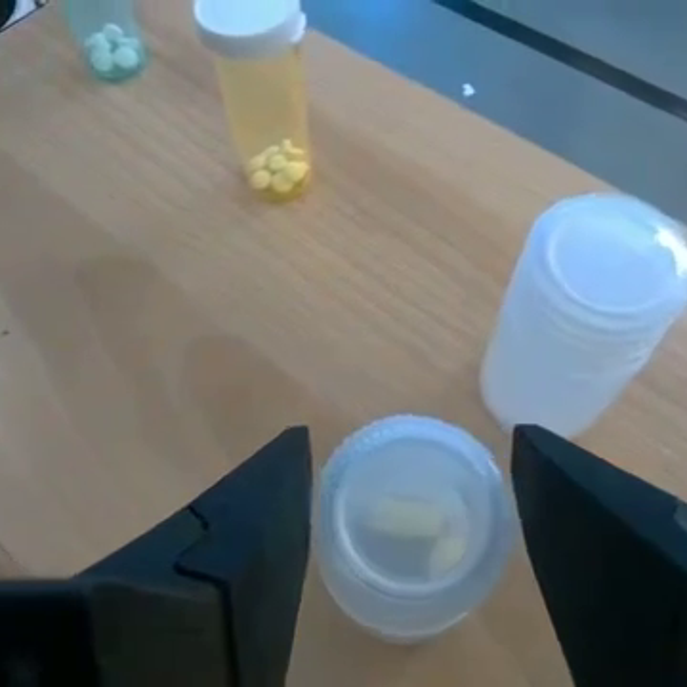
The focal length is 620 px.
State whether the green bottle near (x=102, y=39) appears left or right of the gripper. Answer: left
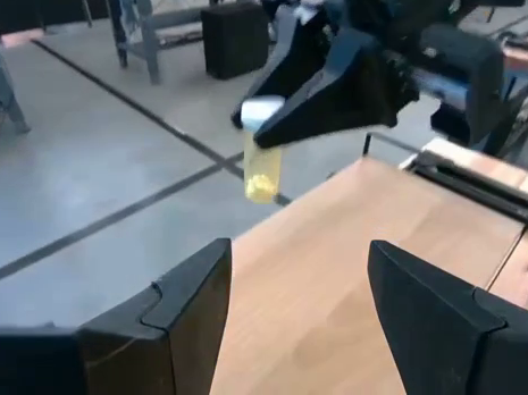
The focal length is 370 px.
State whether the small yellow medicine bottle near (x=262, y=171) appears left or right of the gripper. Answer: left
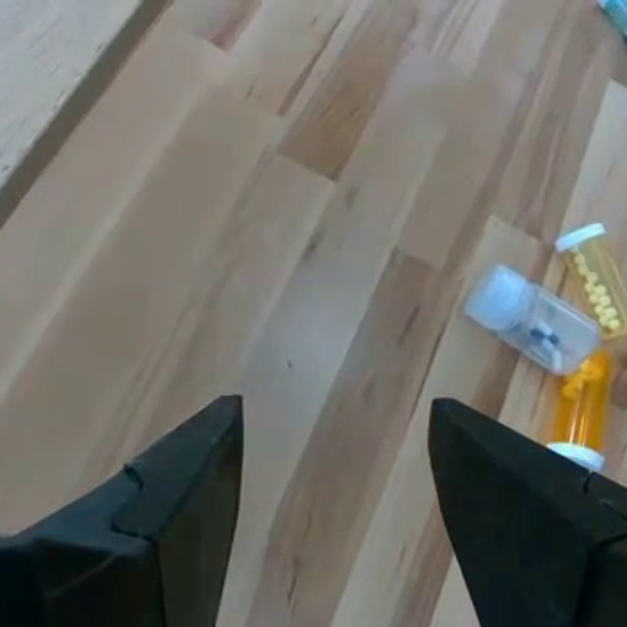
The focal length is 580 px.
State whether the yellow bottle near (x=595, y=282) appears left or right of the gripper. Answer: right
